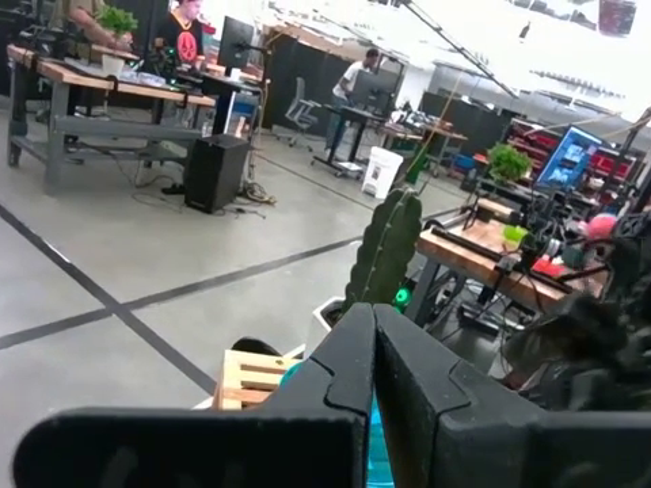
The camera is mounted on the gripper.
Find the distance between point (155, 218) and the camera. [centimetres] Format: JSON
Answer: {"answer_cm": 310.4}
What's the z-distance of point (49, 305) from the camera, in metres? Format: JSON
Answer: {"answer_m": 1.965}
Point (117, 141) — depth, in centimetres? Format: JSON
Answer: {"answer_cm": 349.6}
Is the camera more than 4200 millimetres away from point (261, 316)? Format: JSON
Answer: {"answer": false}
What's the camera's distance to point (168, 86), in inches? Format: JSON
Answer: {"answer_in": 129.0}
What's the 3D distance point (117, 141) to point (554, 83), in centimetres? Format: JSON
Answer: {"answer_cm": 410.7}
